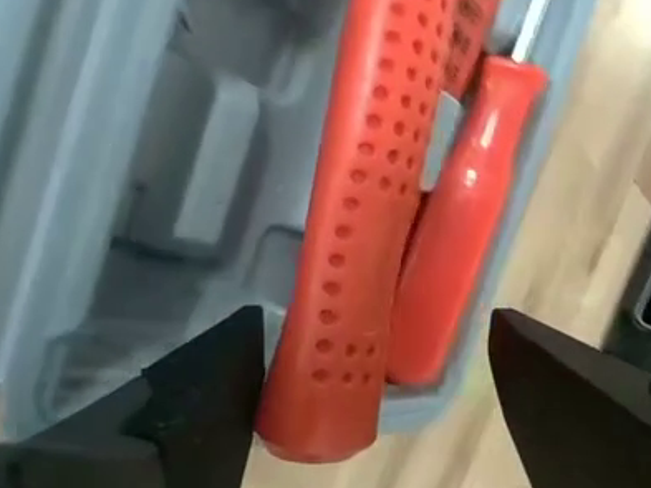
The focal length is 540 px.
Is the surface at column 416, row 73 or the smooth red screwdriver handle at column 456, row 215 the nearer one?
The surface at column 416, row 73.
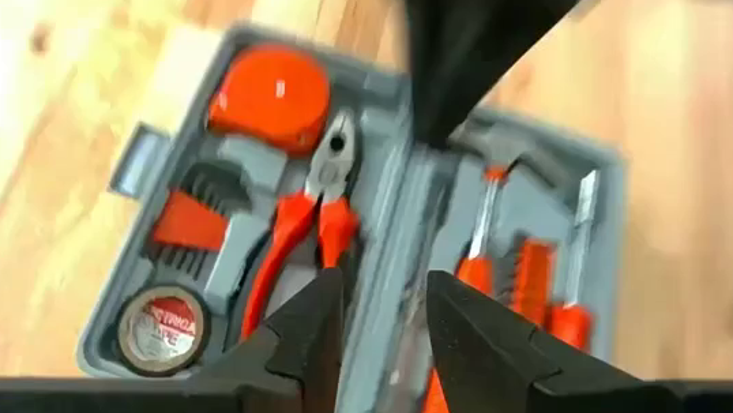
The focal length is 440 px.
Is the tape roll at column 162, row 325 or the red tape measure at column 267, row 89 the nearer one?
The tape roll.
